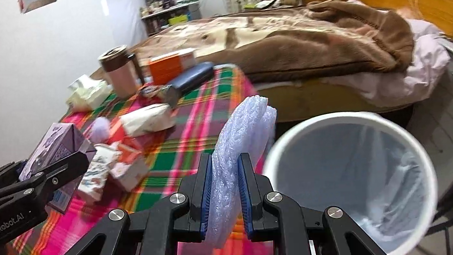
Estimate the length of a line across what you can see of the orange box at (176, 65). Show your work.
True span ≈ 12.1 cm
Opposite edges: (150, 73), (195, 60)
Apparent span = sqrt((195 - 150)^2 + (73 - 60)^2) = 47 px
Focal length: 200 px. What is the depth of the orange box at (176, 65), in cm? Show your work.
Distance from the camera = focal length * true span / apparent span = 200 * 12.1 / 47 = 51.5 cm
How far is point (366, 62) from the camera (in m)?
0.510
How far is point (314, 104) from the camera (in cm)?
66.0
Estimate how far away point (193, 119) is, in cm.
35.4
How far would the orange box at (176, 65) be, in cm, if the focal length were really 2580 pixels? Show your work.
Distance from the camera = focal length * true span / apparent span = 2580 * 12.1 / 47 = 664.2 cm
